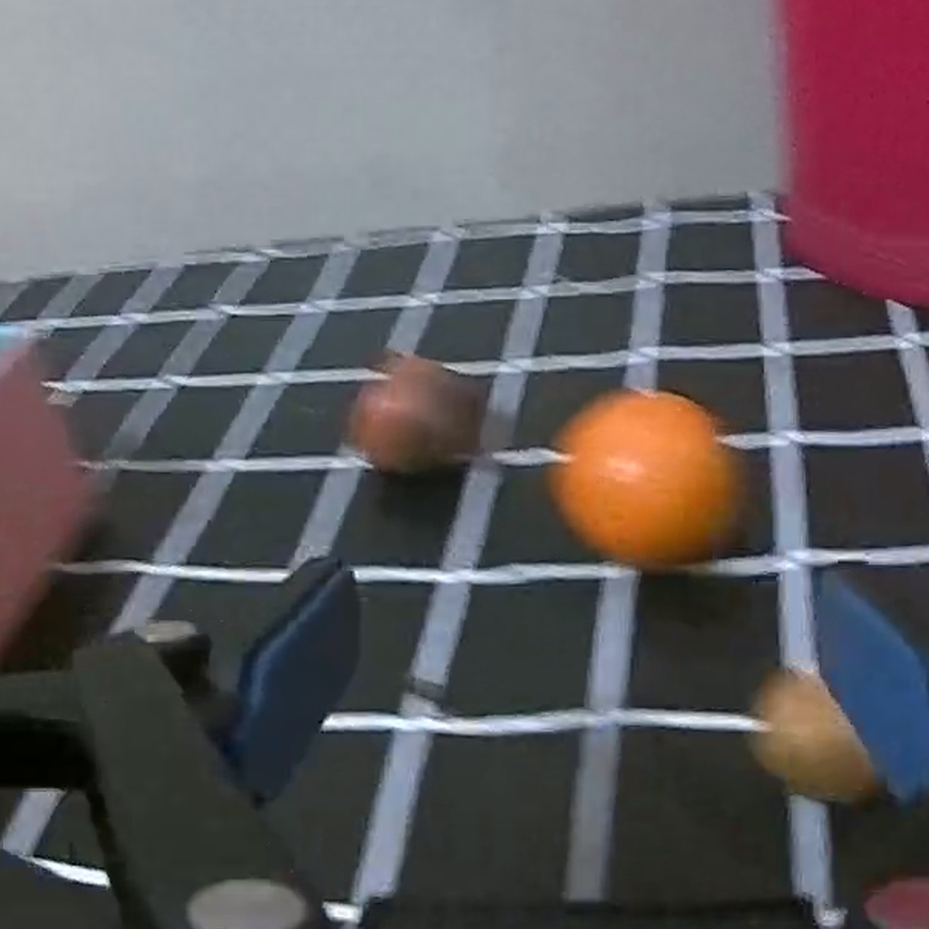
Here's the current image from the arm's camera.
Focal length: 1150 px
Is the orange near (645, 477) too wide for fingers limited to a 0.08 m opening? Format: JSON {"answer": false}
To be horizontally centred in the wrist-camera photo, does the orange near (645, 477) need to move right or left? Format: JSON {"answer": "left"}
